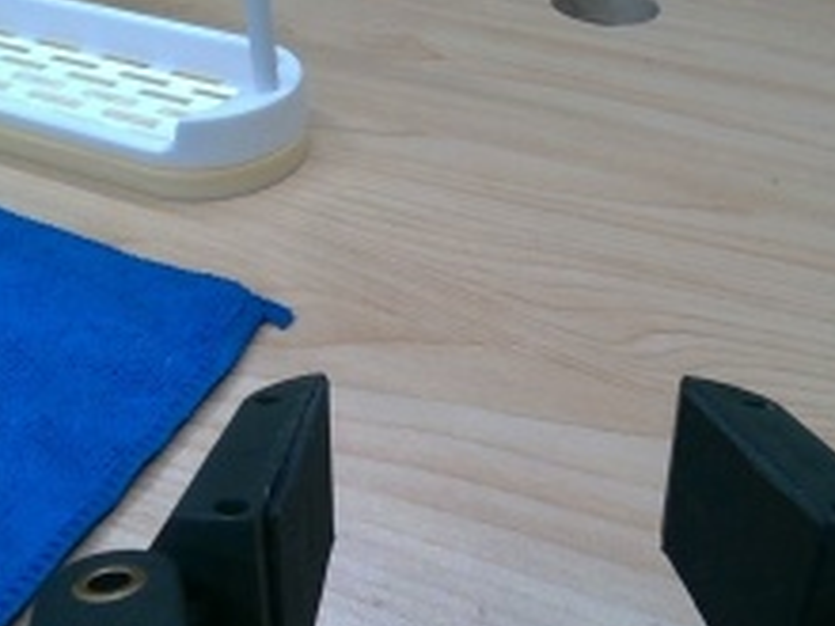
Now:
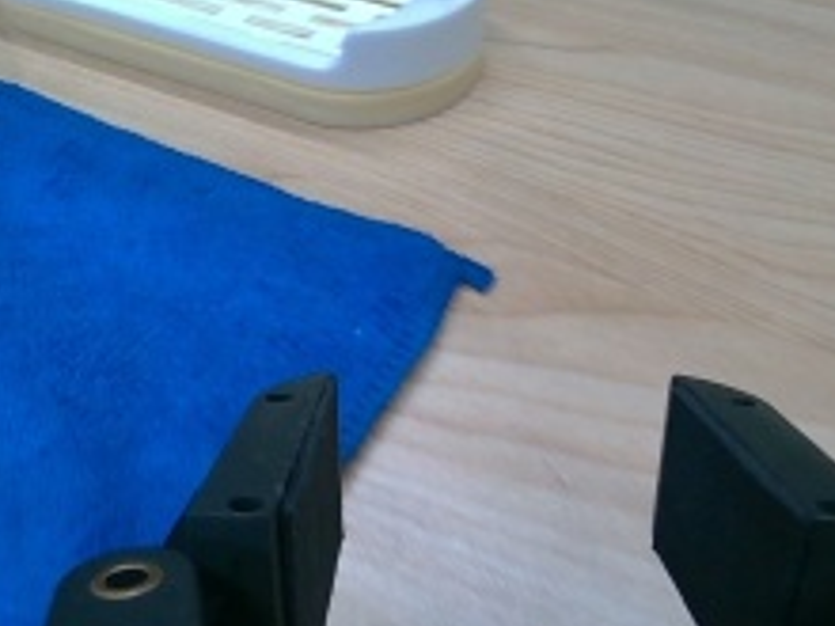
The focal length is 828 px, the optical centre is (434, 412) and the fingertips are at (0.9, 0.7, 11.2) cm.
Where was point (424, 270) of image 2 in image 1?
[229, 310]
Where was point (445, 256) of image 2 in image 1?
[251, 299]
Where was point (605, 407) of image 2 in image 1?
[374, 414]
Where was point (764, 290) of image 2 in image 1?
[519, 320]
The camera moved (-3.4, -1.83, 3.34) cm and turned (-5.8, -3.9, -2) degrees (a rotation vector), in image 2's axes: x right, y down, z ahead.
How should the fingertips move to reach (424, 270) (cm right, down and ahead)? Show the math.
In image 1: (229, 310)
Lens distortion: small
Without the rotation = (229, 310) rotated by (5.8, 3.9, 2) degrees = (290, 219)
Parallax in x = 290 - 424 = -134 px
Pixels from centre = 290 - 434 = -144 px
Depth = (focal length × move right - pixels from centre × move ahead) / parallax = (828 × (-3.4) - (-144) × 3.34) / (-134) = (-2815.2 - (-480.96)) / (-134) = -2334.24 / (-134) = 17.4 cm
Right of the camera = (x - centre x) × depth / focal length = (424 - 434) × 17.4 / 828 = -0.2 cm
Down from the camera = (y - centre y) × depth / focal length = (270 - 412) × 17.4 / 828 = -3.0 cm
Offset = (right, down, depth) - fingertips = (-0.2, -3.0, 17.4) - (0.9, 0.7, 11.2) = (-1.1, -3.7, 6.2) cm
If I closed now, would that point be between the fingertips? no
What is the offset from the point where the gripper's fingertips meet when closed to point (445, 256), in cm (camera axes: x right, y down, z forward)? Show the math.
In image 1: (251, 299)
Lens distortion: small
Without the rotation = (251, 299) rotated by (5.8, 3.9, 2) degrees = (312, 209)
Parallax in x = 312 - 445 = -133 px
Pixels from centre = 312 - 434 = -122 px
Depth = (focal length × move right - pixels from centre × move ahead) / parallax = (828 × (-3.4) - (-122) × 3.34) / (-133) = (-2815.2 - (-407.48)) / (-133) = -2407.72 / (-133) = 18.1 cm
Right of the camera = (x - centre x) × depth / focal length = (445 - 434) × 18.1 / 828 = 0.2 cm
Down from the camera = (y - centre y) × depth / focal length = (256 - 412) × 18.1 / 828 = -3.4 cm
Offset = (right, down, depth) - fingertips = (0.2, -3.4, 18.1) - (0.9, 0.7, 11.2) = (-0.7, -4.1, 6.9) cm
If I closed now, would that point be between the fingertips? no
